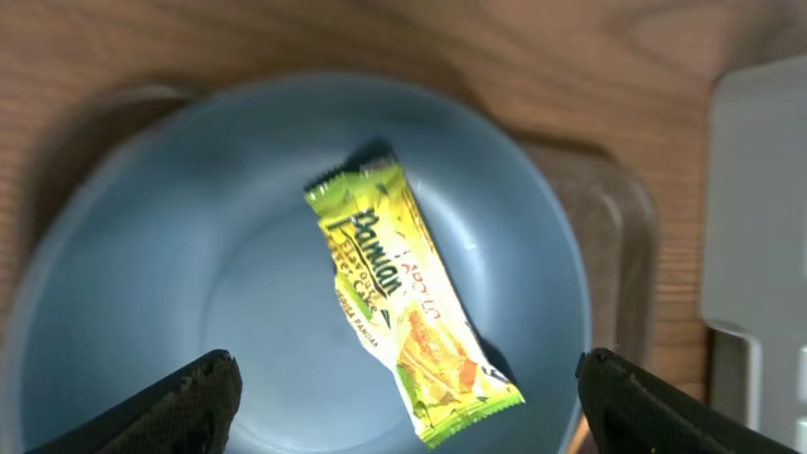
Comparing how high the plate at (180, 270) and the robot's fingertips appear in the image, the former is higher.
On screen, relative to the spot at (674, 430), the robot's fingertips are higher.
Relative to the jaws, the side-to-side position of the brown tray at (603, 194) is 117 millimeters to the right.
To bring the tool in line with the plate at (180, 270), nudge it left.
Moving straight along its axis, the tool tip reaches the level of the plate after 62 millimeters.
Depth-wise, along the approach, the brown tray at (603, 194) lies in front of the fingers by 156 millimeters.
